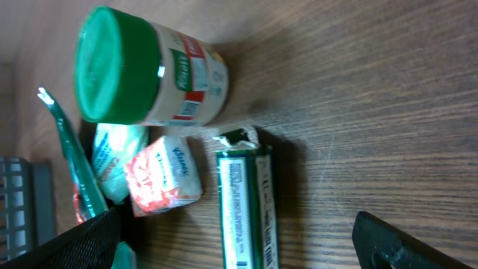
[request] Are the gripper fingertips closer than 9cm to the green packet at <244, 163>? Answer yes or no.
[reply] Yes
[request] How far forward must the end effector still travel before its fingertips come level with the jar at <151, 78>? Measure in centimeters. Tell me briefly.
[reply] 6.0cm in the pointing direction.
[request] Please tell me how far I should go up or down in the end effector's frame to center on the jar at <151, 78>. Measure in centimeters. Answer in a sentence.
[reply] I'd say 4.4cm up.
